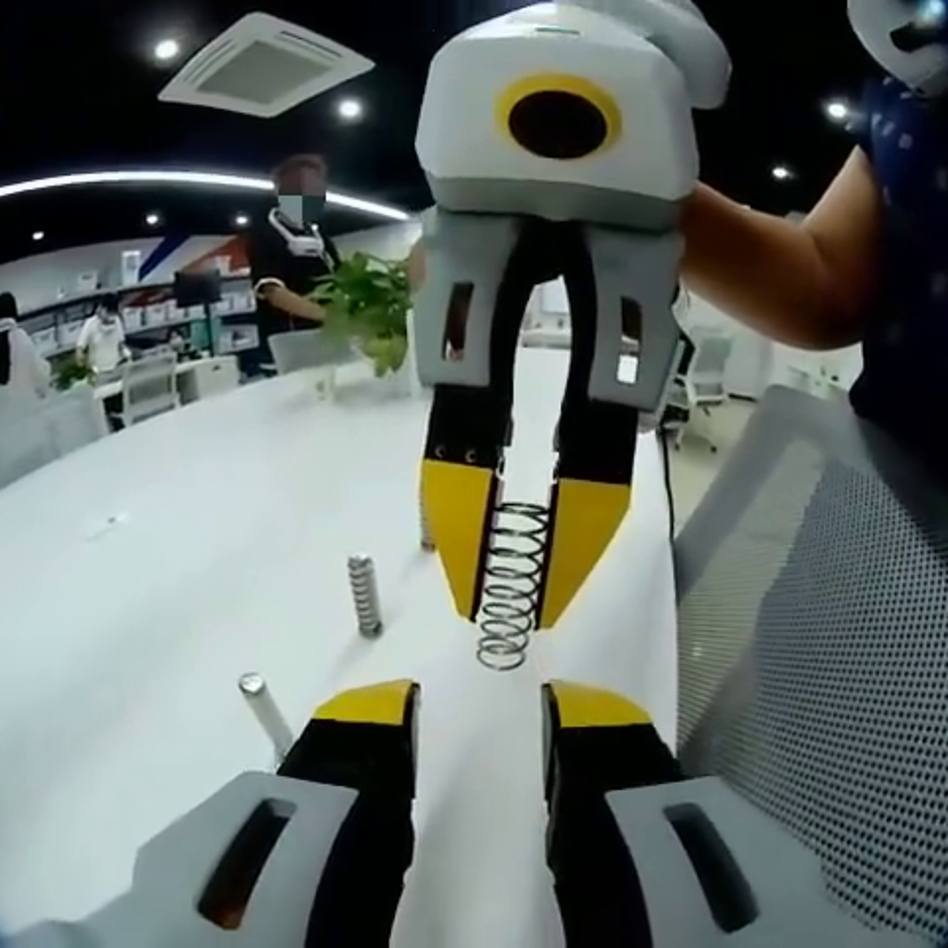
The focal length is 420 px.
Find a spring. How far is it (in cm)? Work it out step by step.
Position in the image: (512, 611)
Edges: (484, 582), (539, 591)
Apparent size = sqrt((539 - 484)**2 + (591 - 582)**2) = 56 px
True size ~ 1.6 cm
Distance from the camera = focal length * true size / apparent size = 420 * 1.6 / 56 = 12.0 cm
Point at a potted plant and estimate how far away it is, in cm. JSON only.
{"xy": [364, 297], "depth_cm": 72.1}
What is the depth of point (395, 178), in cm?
368.9
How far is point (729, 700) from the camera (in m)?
0.20
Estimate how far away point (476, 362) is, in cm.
11.5
